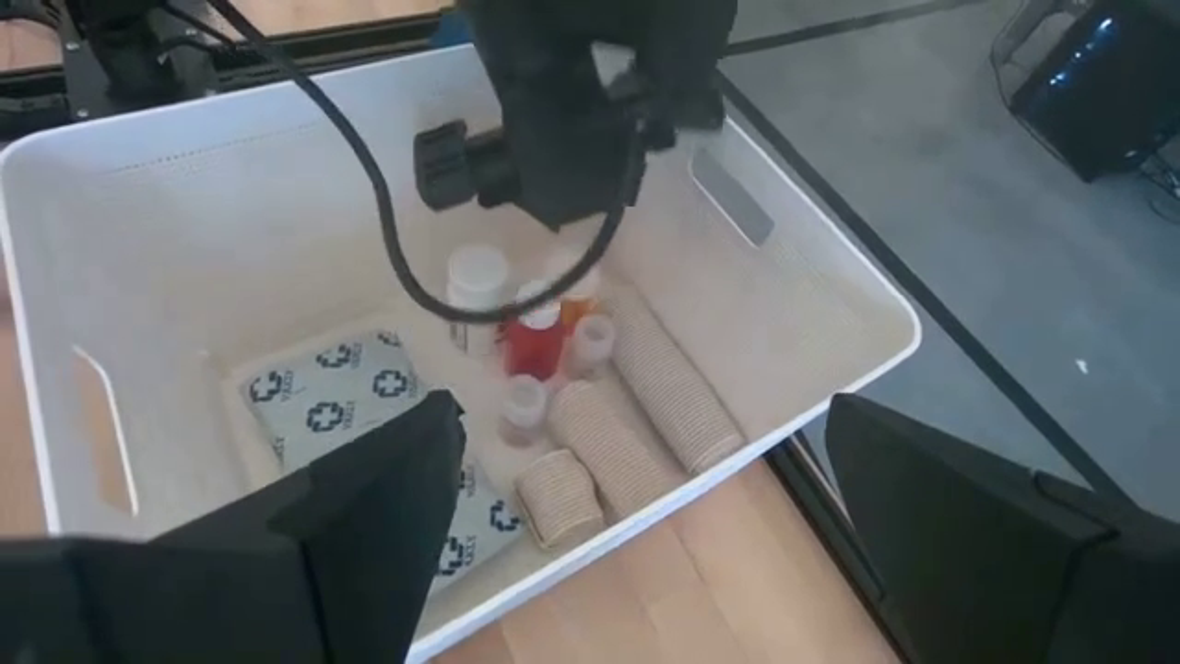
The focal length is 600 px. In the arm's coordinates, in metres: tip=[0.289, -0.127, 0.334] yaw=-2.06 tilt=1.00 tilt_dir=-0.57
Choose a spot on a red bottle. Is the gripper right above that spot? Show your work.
Red bottle: at (537, 345)
Going straight down, the gripper lands: below the image
Offset right in the image ≈ -0.014 m
Offset up in the image ≈ 0.201 m
Image right, in the arm's axes = (cos(yaw), sin(yaw)) = (cos(-2.06), sin(-2.06)) = (-0.470, -0.883)
Image up, in the arm's axes = (-sin(yaw), cos(yaw)) = (0.883, -0.470)
Move = offset right * image right + offset up * image up = -0.014 * (-0.470, -0.883) + 0.201 * (0.883, -0.470) = (0.184, -0.082) m
Goal = tip + move = (0.289, -0.127) + (0.184, -0.082) = (0.473, -0.209) m
Distance to move = sqrt(0.184^2 + (-0.082)^2) = 0.201 m
Lined up (within 0.02 m)? 0.201 >= 0.02, so no
